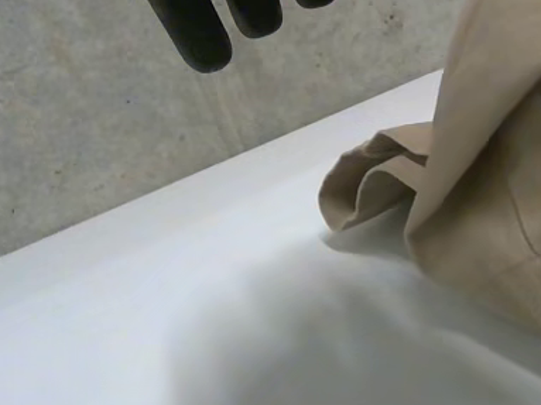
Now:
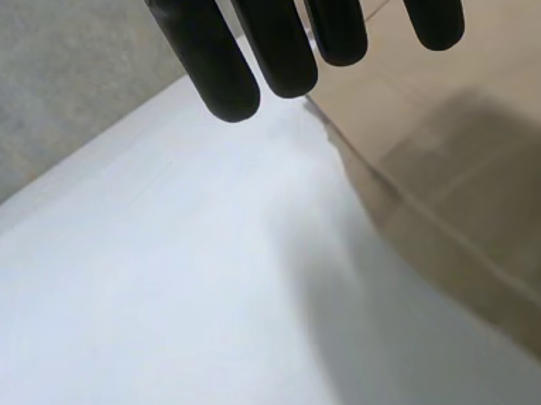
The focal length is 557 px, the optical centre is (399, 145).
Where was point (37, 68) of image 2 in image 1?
out of view
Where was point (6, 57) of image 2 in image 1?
out of view
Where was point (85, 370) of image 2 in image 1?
out of view
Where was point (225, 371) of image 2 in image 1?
out of view
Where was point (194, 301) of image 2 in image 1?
out of view
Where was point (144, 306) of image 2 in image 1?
out of view
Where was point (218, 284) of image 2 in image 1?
out of view
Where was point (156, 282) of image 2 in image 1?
out of view
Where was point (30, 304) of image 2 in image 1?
out of view
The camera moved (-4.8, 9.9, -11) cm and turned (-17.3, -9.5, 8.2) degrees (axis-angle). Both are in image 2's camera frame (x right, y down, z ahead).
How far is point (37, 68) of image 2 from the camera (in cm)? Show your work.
Match in image 1: out of view, so can't triangulate
Depth by eye ≈ 58.9 cm
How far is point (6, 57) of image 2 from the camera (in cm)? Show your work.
Match in image 1: out of view, so can't triangulate
Depth by eye ≈ 57.5 cm
